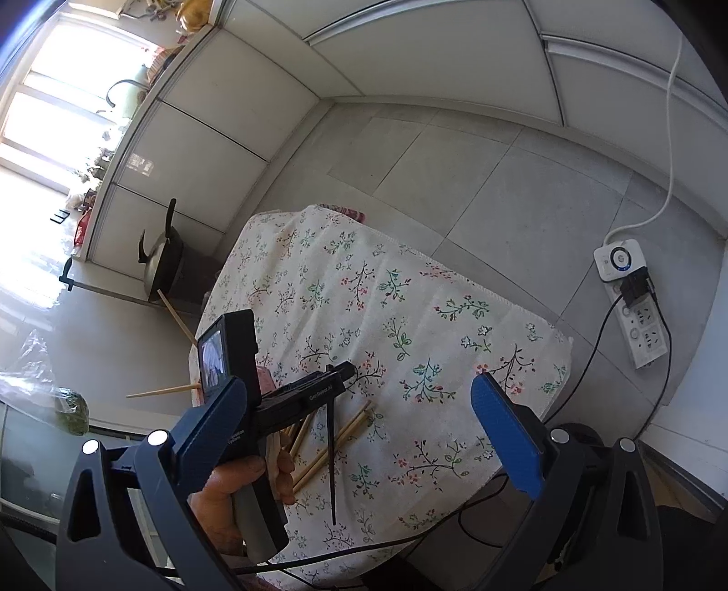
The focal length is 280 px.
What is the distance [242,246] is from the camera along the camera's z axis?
59.4cm

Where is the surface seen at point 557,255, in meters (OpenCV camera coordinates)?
(0.365, -0.083, 0.421)

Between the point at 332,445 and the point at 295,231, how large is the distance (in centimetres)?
35.8

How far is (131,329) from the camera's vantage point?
0.841 metres

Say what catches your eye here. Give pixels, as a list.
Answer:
- white power strip [632, 304]

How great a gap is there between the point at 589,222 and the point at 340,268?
1.558 feet

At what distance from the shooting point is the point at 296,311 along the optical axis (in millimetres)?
403

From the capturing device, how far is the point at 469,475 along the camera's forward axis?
0.197 m

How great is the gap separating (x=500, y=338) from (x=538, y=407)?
7.0 centimetres

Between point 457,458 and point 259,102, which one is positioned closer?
point 457,458

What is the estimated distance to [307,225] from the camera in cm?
45.8

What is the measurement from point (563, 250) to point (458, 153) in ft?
1.233

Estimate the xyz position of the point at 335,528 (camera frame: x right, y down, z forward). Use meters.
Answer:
(-0.029, 0.279, 0.259)

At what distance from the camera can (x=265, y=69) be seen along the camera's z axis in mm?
863

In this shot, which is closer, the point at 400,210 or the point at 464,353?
the point at 464,353

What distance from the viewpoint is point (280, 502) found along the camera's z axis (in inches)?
7.61

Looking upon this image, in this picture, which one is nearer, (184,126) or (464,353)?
(464,353)

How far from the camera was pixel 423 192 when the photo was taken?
2.178 ft
